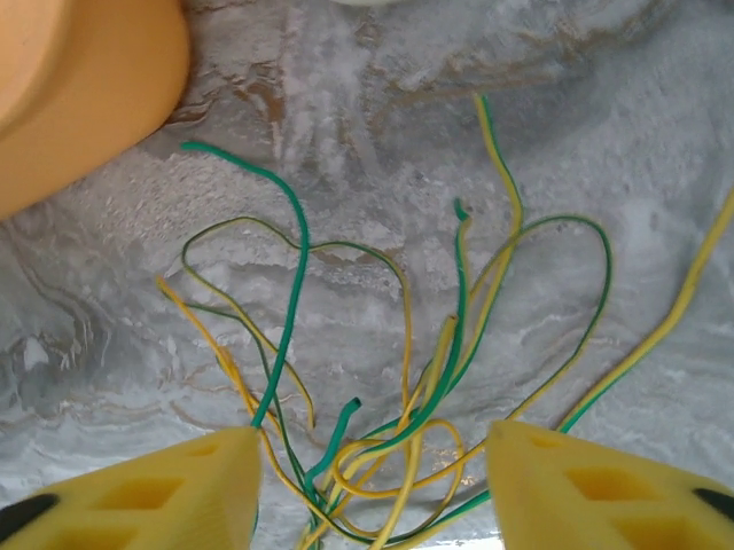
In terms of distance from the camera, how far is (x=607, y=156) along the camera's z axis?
141 mm

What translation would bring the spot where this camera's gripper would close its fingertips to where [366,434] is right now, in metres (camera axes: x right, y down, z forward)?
(-0.002, 0.026, 0.078)

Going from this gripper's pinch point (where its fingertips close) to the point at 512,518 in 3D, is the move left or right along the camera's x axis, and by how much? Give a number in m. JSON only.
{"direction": "right", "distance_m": 0.024}

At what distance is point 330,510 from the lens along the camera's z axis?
0.166 metres

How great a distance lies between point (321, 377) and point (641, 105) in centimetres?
14.6

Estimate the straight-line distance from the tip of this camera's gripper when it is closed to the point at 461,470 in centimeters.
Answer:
7.8

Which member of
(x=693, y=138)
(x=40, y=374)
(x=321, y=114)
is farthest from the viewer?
(x=40, y=374)

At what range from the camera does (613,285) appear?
14.0 centimetres

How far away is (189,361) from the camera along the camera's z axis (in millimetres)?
207

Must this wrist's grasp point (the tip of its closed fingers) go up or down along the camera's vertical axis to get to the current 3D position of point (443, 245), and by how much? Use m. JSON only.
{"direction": "up", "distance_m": 0.046}

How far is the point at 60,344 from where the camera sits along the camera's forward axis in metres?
0.243

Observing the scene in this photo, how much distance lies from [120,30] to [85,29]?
1.6 cm

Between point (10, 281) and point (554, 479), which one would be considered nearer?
point (554, 479)

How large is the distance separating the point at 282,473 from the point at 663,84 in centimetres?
19.4

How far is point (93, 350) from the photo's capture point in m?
0.232

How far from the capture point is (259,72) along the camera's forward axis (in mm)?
193

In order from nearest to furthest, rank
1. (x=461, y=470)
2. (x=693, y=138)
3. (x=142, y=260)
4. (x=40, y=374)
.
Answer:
1. (x=693, y=138)
2. (x=461, y=470)
3. (x=142, y=260)
4. (x=40, y=374)

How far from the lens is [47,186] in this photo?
216 millimetres

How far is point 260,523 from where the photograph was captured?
190mm

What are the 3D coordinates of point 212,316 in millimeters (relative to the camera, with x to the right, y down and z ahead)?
(-70, 19, 201)

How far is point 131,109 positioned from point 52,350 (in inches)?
5.88

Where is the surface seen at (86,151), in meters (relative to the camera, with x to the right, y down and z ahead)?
(-0.123, -0.054, 0.194)

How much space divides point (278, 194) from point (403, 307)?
0.072 meters

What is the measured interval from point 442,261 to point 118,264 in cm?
16.6

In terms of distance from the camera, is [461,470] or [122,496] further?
[461,470]

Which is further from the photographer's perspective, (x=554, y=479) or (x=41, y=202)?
(x=41, y=202)

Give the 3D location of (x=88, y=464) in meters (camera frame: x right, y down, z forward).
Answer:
(-0.147, 0.099, 0.233)
